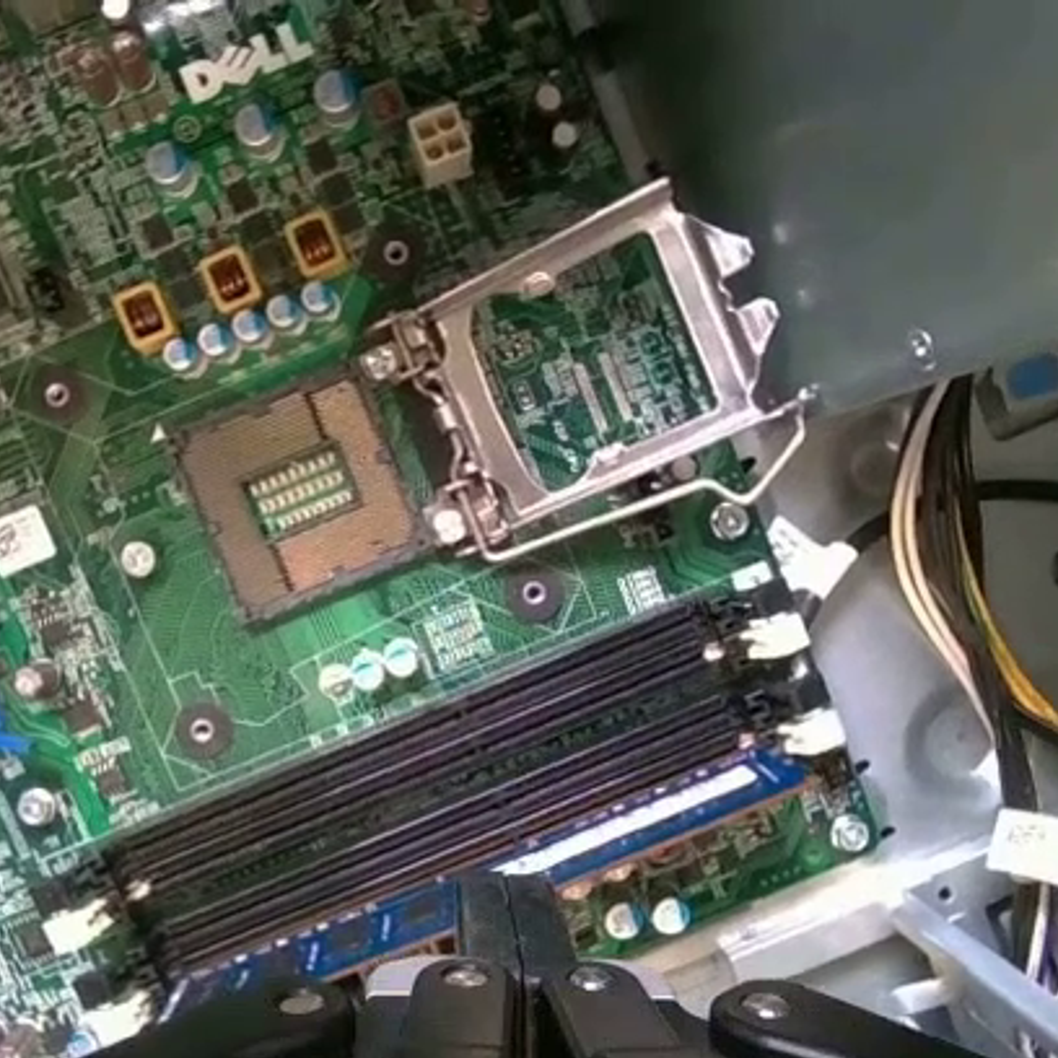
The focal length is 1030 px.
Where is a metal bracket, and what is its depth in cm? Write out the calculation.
Location: (491, 499)
Endpoints: (454, 448), (776, 312)
Size in the image = sqrt((776 - 454)**2 + (448 - 312)**2) = 350 px
True size ~ 6.5 cm
Distance from the camera = focal length * true size / size in the image = 1030 * 6.5 / 350 = 19.1 cm
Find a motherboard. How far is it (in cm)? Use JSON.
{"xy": [99, 634], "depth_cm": 21.4}
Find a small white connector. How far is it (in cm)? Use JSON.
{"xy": [439, 130], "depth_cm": 19.3}
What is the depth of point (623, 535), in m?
0.214
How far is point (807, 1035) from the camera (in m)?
0.105
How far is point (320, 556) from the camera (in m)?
0.211
